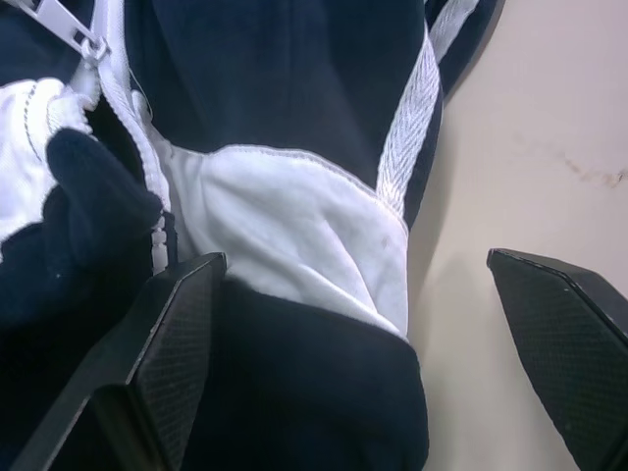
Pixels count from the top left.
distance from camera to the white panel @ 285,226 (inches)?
The camera is 3.9 inches from the white panel @ 285,226.
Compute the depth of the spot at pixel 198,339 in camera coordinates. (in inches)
Depth: 3.2 inches.
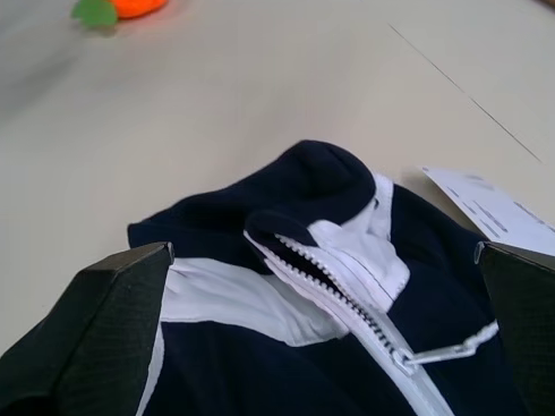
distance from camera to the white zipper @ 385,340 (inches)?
The camera is 7.3 inches from the white zipper @ 385,340.
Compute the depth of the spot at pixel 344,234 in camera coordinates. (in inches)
Depth: 8.5 inches.
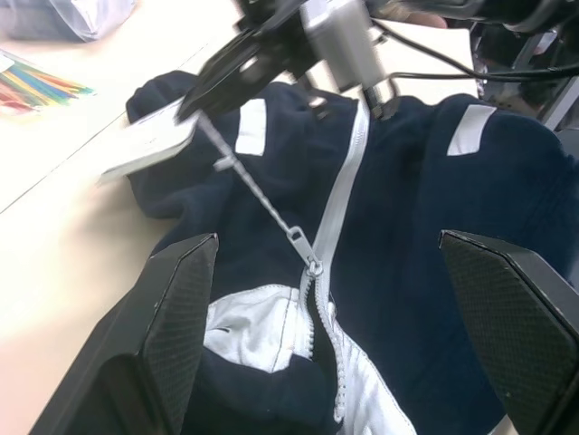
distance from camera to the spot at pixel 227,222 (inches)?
The camera is 9.5 inches from the spot at pixel 227,222.
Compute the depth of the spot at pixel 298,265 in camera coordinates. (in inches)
Depth: 8.9 inches.
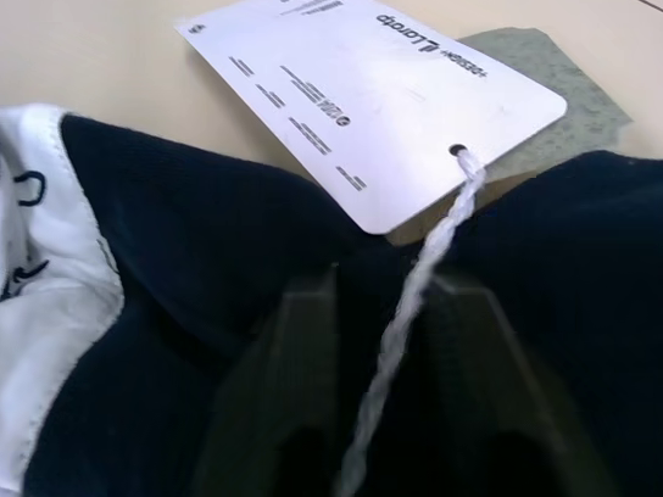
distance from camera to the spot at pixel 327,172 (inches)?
The camera is 4.3 inches from the spot at pixel 327,172.
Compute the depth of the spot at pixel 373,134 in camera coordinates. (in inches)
Depth: 4.5 inches.
